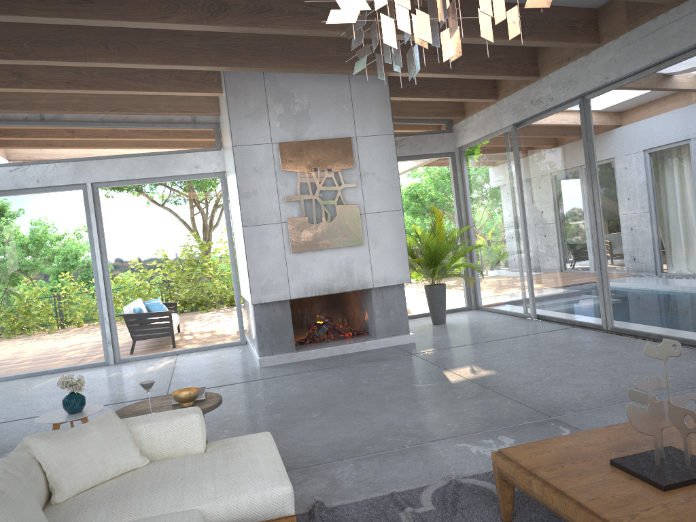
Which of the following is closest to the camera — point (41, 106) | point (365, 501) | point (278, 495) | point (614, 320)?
point (278, 495)

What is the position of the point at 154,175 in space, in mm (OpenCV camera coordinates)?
(-2883, -1272, 8987)

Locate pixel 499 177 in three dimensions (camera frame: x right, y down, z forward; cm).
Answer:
(224, -124, 894)

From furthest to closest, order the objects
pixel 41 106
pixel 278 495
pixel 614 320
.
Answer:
pixel 41 106 → pixel 614 320 → pixel 278 495

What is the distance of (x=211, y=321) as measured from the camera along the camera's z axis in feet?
30.3

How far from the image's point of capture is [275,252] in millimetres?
7330

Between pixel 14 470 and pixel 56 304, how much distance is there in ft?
23.1

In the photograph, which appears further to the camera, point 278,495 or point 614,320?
point 614,320

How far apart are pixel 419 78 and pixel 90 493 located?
682 cm

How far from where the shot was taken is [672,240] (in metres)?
5.92

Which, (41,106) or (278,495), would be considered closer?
(278,495)

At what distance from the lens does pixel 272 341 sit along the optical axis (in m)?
7.45

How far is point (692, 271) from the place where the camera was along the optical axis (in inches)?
225

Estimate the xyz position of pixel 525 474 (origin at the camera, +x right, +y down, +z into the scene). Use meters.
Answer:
(0.74, 0.89, 2.51)

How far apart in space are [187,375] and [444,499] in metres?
4.89

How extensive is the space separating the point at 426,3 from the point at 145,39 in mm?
2957

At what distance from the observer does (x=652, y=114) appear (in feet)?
19.6

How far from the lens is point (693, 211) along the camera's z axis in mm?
5624

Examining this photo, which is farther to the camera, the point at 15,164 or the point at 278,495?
the point at 15,164

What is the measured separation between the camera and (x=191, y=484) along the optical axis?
2.89 metres

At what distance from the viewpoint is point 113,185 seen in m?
8.87

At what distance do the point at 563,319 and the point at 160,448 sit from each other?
595 cm

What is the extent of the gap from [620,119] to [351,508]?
17.0ft
